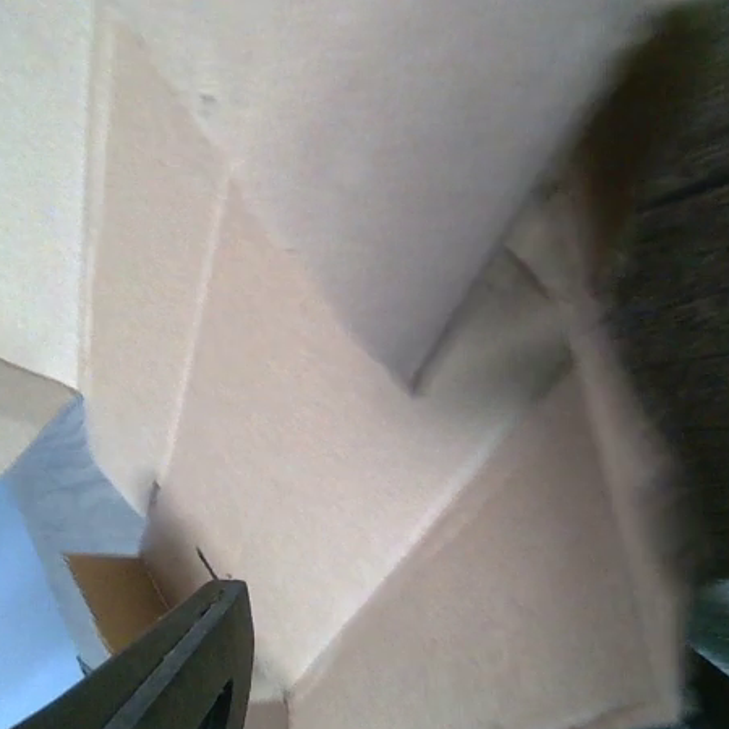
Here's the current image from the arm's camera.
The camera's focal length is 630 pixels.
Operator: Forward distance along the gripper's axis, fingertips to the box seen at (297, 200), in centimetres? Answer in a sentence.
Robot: Moving straight along its axis, the tool tip reaches the level of the box seen at (297, 200) after 6.0 centimetres.
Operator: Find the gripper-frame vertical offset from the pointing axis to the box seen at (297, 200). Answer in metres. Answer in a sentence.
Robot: For the arm to point straight at the box seen at (297, 200), its up/down shift in the gripper's own frame is 0.052 metres up.
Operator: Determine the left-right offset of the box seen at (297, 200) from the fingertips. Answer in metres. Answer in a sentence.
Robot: The left/right displacement of the box seen at (297, 200) relative to the tool tip is 0.023 metres to the left.
